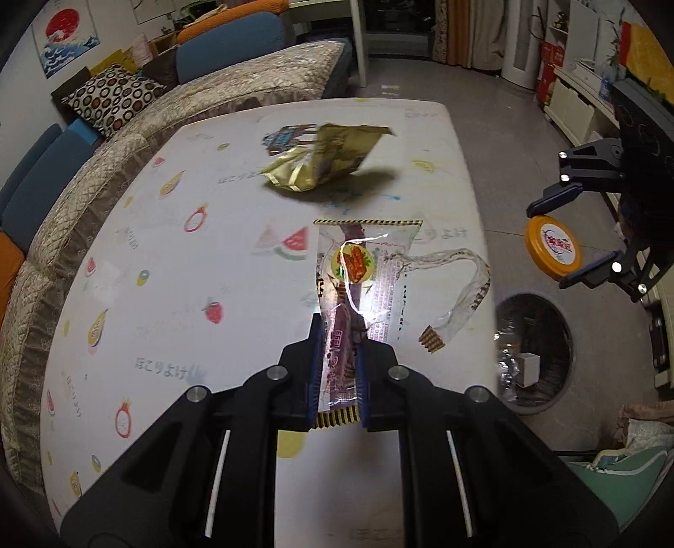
Q: Depth to the spot at pixel (499, 196), please.
A: From where the picture was taken, the spot at pixel (499, 196) is about 876 mm away.
Q: the camera and the spot at pixel (248, 244) more than 600 mm apart? (yes/no)
A: no
Q: How far is the spot at pixel (441, 158) from me, looking through this camera?
A: The spot at pixel (441, 158) has a depth from the camera of 335 mm.
Q: Which one is more in the foreground, the spot at pixel (514, 160) or the spot at pixel (252, 107)?
A: Of the spot at pixel (514, 160) and the spot at pixel (252, 107), the camera is closer to the spot at pixel (252, 107).
